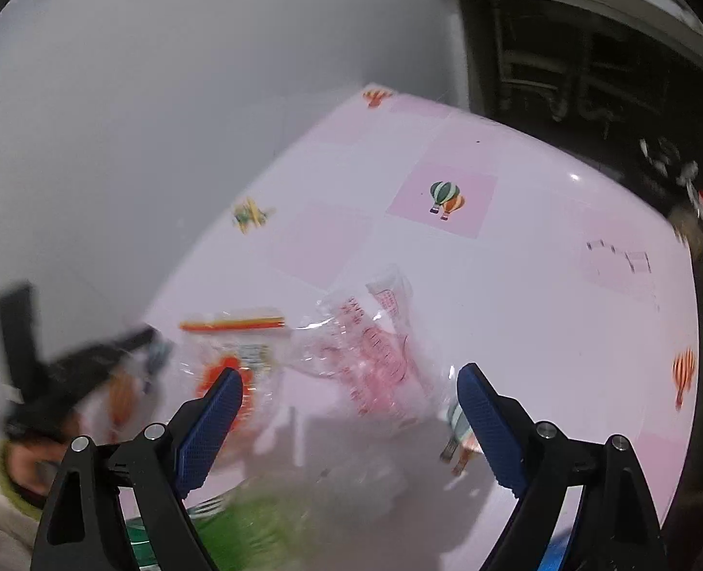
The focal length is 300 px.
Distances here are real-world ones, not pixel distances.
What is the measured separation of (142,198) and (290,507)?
1.205ft

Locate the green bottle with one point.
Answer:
(253, 528)

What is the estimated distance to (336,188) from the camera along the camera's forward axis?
1.088 ft

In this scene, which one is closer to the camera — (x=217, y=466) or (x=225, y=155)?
(x=217, y=466)

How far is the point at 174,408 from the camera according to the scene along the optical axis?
0.754 feet

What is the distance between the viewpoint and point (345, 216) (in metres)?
0.303

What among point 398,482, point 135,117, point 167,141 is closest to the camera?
point 398,482

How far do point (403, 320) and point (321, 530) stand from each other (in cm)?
17.0

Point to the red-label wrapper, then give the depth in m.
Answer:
(230,353), 0.248 m

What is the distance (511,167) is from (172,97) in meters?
0.415

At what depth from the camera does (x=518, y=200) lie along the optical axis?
261 millimetres

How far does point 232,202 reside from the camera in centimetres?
38.2

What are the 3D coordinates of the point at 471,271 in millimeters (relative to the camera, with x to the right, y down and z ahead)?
(100, -12, 233)

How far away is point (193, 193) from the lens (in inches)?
13.80

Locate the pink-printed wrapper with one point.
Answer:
(380, 349)

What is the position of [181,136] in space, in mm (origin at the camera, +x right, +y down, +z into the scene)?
(-216, -193, 301)

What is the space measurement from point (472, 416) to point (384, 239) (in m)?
0.201

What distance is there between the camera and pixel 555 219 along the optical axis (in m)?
0.237

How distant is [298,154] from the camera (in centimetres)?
40.2

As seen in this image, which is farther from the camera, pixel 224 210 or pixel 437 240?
pixel 224 210
